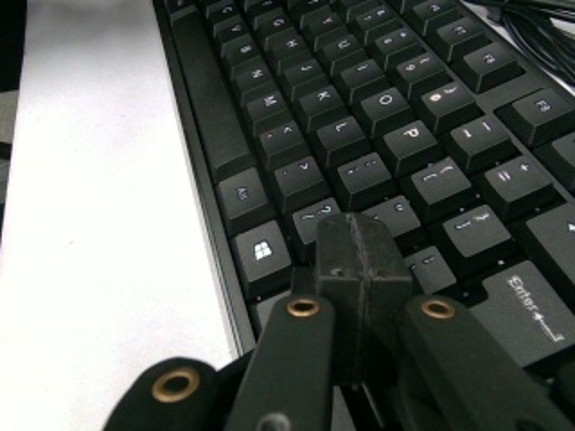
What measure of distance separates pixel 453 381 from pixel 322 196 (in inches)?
3.16

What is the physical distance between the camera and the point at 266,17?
0.185 meters

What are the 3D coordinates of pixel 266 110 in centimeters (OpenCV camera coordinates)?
(-0.8, -4.1, 15.1)

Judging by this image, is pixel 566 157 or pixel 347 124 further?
pixel 347 124

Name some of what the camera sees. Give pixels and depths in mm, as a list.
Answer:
- keyboard (378,115): 134 mm

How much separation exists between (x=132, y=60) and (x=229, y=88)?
9.2cm

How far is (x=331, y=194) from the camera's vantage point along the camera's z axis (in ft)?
0.417

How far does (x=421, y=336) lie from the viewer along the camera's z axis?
0.199ft

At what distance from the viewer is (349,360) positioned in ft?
0.247

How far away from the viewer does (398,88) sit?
14.5 cm

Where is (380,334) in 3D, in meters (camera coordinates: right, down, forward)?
(0.018, 0.023, 0.073)

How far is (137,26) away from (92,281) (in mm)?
172

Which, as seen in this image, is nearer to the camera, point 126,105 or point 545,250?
point 545,250

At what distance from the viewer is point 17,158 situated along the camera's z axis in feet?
0.667

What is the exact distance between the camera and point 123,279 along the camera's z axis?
149 millimetres

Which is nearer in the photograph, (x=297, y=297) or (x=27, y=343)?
(x=297, y=297)

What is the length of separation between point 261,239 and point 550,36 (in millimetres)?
141

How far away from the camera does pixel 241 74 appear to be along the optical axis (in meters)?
0.168
